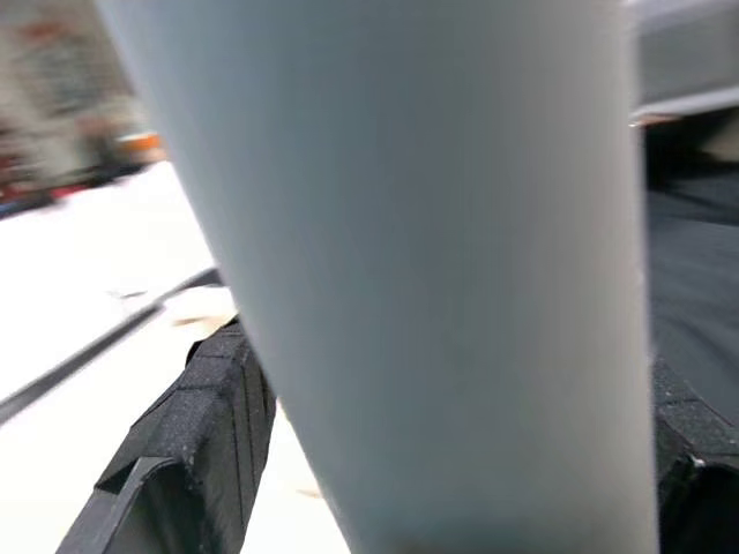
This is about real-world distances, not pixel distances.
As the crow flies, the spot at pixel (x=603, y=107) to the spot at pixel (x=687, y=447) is 2 inches.
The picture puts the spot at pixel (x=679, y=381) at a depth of 3 inches.
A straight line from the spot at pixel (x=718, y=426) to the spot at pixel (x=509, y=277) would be 2 inches long.
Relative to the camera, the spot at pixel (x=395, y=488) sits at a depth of 2 inches.
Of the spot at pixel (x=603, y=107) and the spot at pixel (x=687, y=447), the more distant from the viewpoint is the spot at pixel (x=687, y=447).
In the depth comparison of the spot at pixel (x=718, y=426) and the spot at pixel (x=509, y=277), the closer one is the spot at pixel (x=509, y=277).
